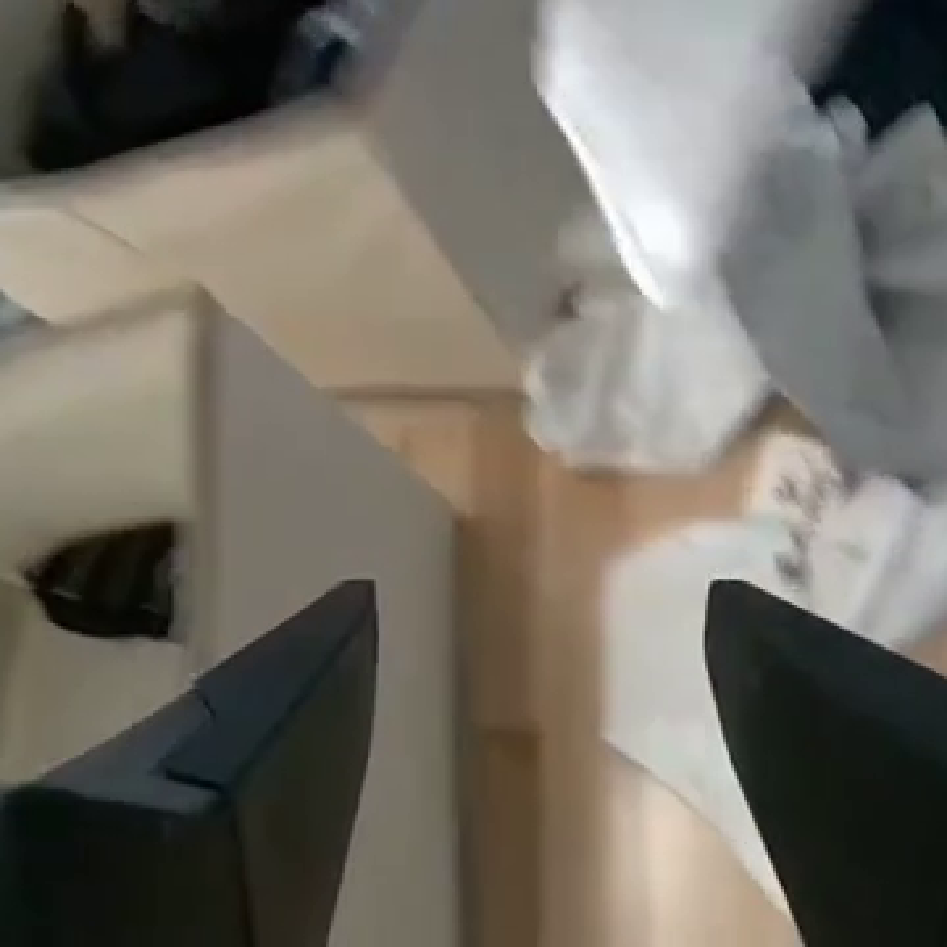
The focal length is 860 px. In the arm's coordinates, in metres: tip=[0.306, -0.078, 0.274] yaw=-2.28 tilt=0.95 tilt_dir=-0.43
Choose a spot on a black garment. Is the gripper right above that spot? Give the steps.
Black garment: at (929, 51)
Where the gripper would land: (740, 873)
Error right in the picture ~ 0.147 m
Error up in the picture ~ 0.328 m
Picture right, in the arm's axes = (cos(yaw), sin(yaw)) = (cos(-2.28), sin(-2.28)) = (-0.651, -0.759)
Picture up, in the arm's axes = (-sin(yaw), cos(yaw)) = (0.759, -0.651)
Move = error right * picture right + error up * picture up = 0.147 * (-0.651, -0.759) + 0.328 * (0.759, -0.651) = (0.153, -0.325) m
New position = tip + move = (0.306, -0.078) + (0.153, -0.325) = (0.459, -0.403) m
Length of the move = sqrt(0.153**2 + (-0.325)**2) = 0.359 m
Lined up (within 0.02 m)? 0.359 >= 0.02, so no
